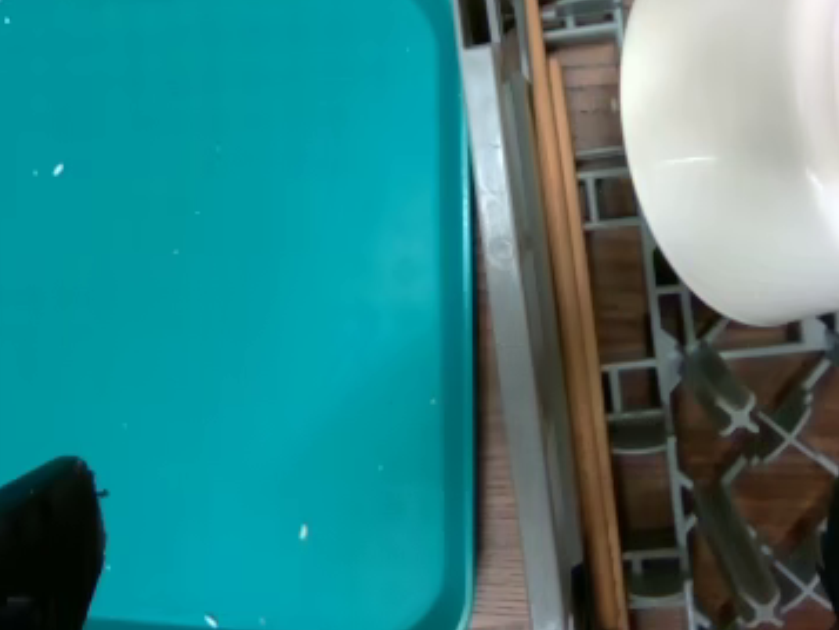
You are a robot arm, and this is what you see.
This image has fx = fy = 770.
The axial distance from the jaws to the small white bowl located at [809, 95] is 9 centimeters.
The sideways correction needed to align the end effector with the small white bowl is 8 centimeters to the right.
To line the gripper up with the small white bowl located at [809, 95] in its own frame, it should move 8 centimeters to the right and 3 centimeters up.
